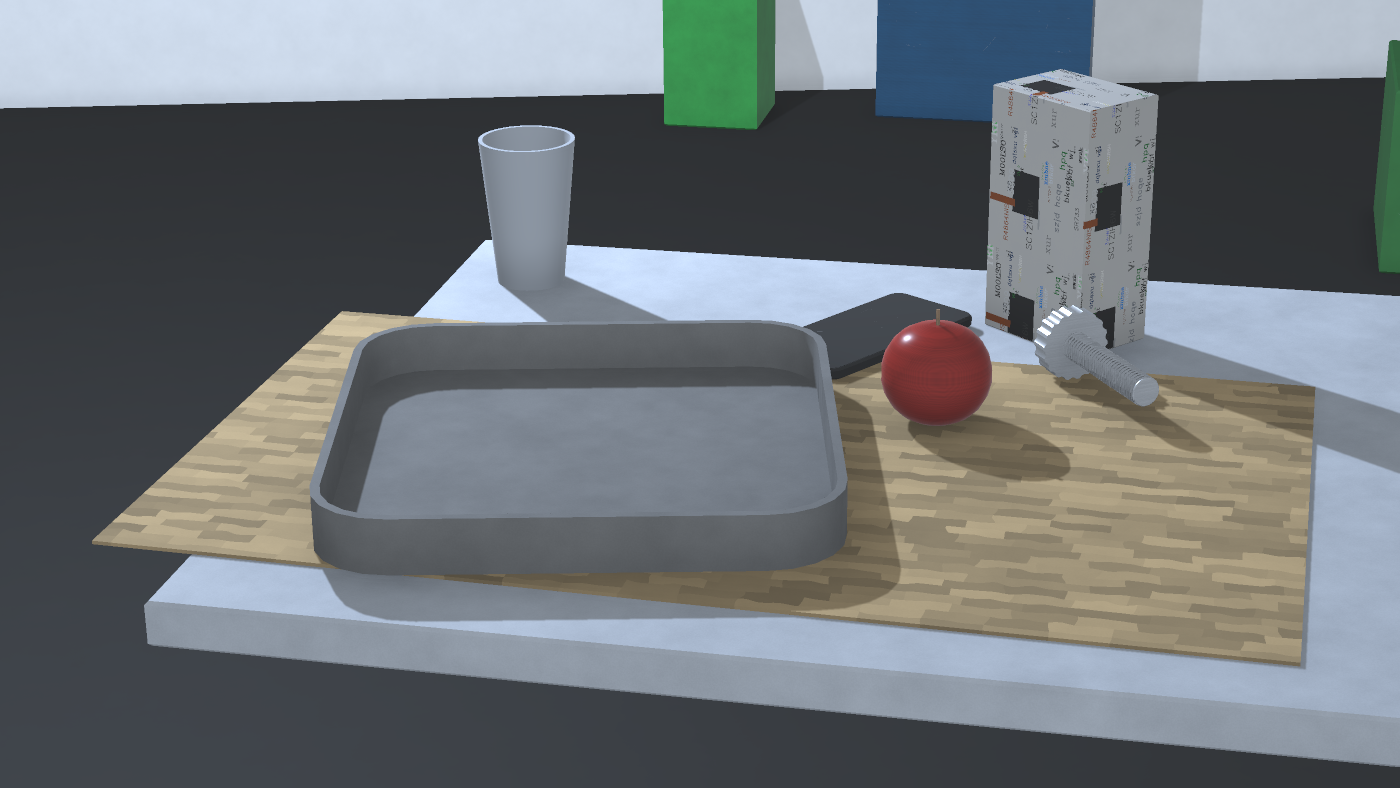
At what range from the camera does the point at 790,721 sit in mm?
2714

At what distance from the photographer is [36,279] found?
4.07m

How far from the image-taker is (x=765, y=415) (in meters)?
1.64

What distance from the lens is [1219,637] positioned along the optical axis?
4.454 feet

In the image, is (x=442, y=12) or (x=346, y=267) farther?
(x=442, y=12)

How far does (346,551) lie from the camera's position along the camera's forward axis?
1438mm

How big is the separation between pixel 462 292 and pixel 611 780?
0.86m

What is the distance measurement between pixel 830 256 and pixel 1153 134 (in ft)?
7.93

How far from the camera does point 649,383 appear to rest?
5.569ft

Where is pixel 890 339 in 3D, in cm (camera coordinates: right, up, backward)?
(13.1, 3.7, -175.6)

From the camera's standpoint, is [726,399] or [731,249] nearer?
[726,399]

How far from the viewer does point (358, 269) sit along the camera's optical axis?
161.37 inches

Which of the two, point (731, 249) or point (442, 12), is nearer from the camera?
point (731, 249)

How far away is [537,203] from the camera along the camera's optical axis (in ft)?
6.09

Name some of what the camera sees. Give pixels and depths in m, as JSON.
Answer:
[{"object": "cup", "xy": [528, 202], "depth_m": 1.855}, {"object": "bolt", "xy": [1084, 352], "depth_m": 1.673}]

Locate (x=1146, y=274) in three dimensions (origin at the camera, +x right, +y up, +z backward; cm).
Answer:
(30.7, 8.2, -176.5)

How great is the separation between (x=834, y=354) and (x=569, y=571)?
360mm

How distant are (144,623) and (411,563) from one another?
1589 millimetres
